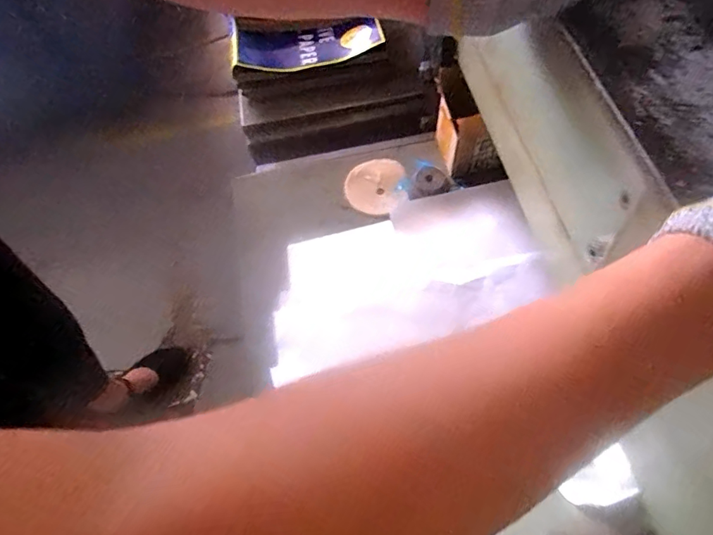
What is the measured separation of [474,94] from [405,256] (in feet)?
0.79

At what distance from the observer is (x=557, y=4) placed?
34.5 centimetres

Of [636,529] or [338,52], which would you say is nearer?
[636,529]

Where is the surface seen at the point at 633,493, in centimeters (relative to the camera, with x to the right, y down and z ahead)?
(27.5, 22.4, 46.7)

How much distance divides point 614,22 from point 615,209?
0.458ft

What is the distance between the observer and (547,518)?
495 mm

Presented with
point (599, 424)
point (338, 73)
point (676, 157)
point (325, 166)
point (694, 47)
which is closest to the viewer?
point (599, 424)

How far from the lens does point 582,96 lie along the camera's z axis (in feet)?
1.11

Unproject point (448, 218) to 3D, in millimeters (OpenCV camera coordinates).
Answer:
(137, -73, 714)

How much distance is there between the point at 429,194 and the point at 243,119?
39.4 centimetres

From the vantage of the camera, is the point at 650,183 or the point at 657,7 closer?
the point at 650,183

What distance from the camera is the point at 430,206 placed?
74.2 cm

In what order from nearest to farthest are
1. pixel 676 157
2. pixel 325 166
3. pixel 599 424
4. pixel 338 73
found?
pixel 599 424 < pixel 676 157 < pixel 325 166 < pixel 338 73

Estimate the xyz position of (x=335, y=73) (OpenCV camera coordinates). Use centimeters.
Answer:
(-3.9, -37.6, 94.6)

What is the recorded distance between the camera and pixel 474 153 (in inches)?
29.64

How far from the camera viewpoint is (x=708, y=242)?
0.19 meters

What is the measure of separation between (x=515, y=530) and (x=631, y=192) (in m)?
0.38

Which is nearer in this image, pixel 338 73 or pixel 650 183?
pixel 650 183

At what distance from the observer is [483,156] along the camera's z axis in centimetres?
74.9

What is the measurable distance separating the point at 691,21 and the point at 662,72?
65 millimetres

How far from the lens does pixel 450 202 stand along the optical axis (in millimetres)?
734

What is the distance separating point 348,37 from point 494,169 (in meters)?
0.41

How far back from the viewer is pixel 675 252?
0.19 metres
